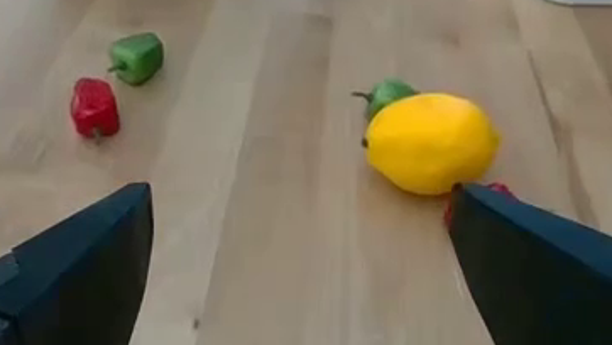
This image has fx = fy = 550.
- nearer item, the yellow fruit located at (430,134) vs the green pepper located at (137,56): The yellow fruit
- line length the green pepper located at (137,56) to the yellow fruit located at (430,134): 18.7 centimetres
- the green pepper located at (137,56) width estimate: 3.6 centimetres
